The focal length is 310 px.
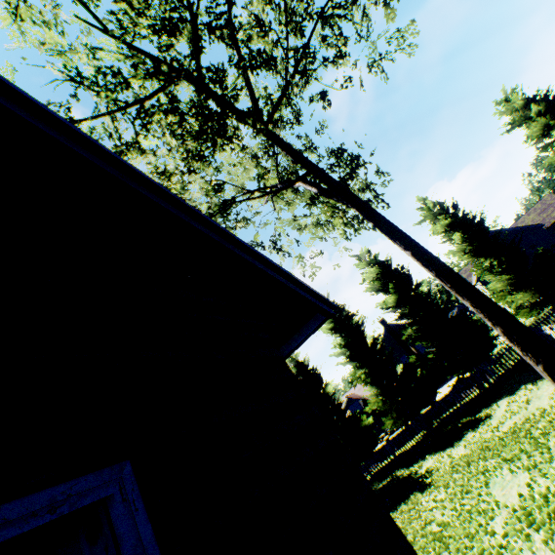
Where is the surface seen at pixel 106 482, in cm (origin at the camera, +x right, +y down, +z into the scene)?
(-69, 83, 133)

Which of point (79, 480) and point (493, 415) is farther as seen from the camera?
point (493, 415)

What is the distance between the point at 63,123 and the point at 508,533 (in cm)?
885

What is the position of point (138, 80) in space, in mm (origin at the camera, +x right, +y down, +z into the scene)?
(-5425, -7798, 12202)

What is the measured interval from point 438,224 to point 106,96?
71.0 ft

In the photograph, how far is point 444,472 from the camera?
11.6 m

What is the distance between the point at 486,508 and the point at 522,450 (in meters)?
2.23

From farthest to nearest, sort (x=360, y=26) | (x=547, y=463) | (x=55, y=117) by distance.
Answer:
(x=360, y=26) → (x=547, y=463) → (x=55, y=117)

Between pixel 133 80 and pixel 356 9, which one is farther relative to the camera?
pixel 356 9

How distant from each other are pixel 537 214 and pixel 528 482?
5920 cm

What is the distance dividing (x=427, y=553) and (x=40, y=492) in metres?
9.46

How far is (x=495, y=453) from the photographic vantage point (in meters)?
9.31

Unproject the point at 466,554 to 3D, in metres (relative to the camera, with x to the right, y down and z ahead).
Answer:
(3.70, 5.37, 6.16)

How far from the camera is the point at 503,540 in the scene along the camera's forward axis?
5833 mm

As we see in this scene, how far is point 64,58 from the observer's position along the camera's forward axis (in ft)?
37.4

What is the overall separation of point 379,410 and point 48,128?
76.2 ft

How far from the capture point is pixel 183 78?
36.0 ft

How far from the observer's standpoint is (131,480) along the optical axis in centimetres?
140

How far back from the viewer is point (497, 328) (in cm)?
897

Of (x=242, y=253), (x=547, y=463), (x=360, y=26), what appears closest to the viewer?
(x=242, y=253)

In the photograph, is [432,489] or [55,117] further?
[432,489]

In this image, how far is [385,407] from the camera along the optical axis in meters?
21.1

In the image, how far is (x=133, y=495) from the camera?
53.5 inches
